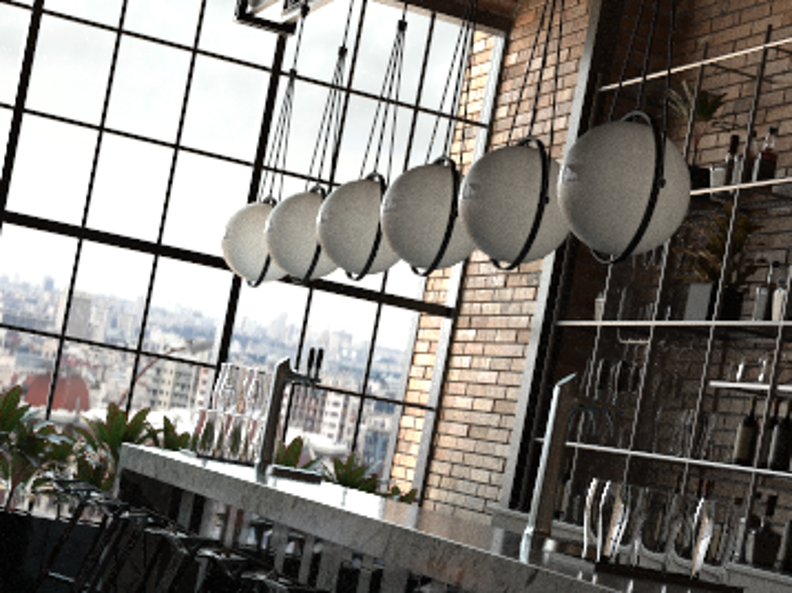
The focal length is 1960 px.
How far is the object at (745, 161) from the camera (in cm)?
832.5
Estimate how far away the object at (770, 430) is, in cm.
780.2
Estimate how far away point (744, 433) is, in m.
7.883
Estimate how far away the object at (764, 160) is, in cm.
817.3
